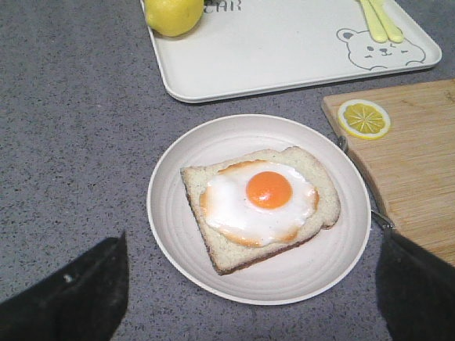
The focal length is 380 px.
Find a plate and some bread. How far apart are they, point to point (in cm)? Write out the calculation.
Plate: at (298, 274), depth ≈ 32.3 cm
Bread: at (229, 256), depth ≈ 31.4 cm
Gap in the image plane ≈ 6.1 cm
Depth gap = 32.3 − 31.4 = 0.9 cm
Distance = √(gap in the image plane² + depth gap²) = √(6.1² + 0.9²) = 6.2 cm
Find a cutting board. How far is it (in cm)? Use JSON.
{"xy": [432, 172], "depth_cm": 39.5}
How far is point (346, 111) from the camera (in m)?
0.431
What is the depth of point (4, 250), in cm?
31.6
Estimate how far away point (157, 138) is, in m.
0.404
